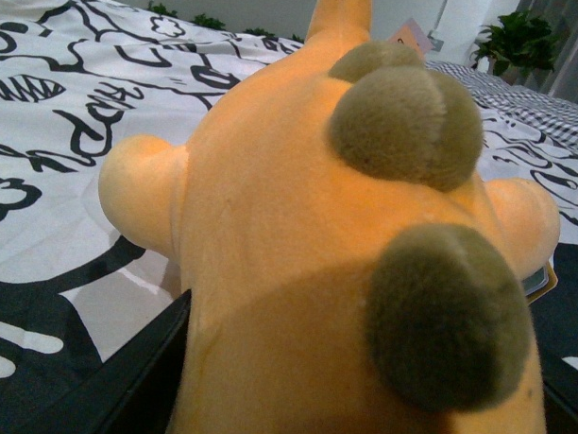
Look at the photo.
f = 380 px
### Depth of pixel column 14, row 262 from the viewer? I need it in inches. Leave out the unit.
6.6

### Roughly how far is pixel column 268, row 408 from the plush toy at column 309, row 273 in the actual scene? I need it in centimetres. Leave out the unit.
2.3

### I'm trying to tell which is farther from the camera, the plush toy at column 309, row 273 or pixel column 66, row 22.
pixel column 66, row 22

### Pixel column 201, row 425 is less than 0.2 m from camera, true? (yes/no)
Yes.

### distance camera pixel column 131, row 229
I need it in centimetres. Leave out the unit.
13.1

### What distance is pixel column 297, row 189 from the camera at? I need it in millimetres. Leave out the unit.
69

